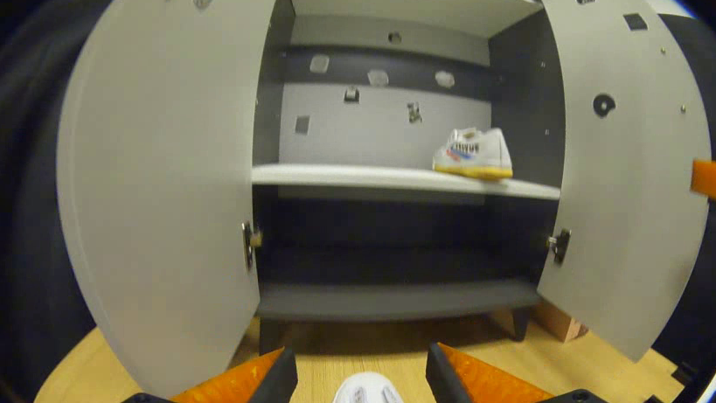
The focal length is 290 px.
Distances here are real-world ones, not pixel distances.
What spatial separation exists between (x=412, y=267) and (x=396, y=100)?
0.42 m

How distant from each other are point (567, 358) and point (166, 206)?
2.094 ft

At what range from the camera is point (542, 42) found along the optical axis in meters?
0.39

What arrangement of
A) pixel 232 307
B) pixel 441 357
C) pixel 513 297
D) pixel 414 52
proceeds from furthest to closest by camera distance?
pixel 414 52 → pixel 513 297 → pixel 232 307 → pixel 441 357

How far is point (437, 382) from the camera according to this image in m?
0.10

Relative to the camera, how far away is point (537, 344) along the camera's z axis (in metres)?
0.39

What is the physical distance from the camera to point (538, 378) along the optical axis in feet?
0.97

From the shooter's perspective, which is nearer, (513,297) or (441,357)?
(441,357)

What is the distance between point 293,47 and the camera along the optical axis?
540mm

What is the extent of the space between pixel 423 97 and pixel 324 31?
0.30m

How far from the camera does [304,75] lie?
1.858ft

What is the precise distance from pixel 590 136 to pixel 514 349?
0.43 metres

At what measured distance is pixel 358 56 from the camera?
0.56m

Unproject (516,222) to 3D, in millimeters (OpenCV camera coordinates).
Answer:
(325, 43, 509)

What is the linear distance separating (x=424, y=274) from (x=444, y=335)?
0.468ft

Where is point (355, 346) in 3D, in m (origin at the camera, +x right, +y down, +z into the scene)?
(-0.005, 0.279, 0.418)

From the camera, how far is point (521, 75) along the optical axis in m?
0.48

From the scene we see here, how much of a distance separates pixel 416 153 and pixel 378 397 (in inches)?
22.42

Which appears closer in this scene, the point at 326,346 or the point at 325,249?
the point at 326,346

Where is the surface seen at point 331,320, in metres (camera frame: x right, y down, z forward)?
(-0.036, 0.179, 0.341)

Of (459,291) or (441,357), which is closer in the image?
(441,357)

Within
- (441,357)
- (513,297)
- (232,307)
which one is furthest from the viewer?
(513,297)

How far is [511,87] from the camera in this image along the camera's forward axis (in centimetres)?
52.5
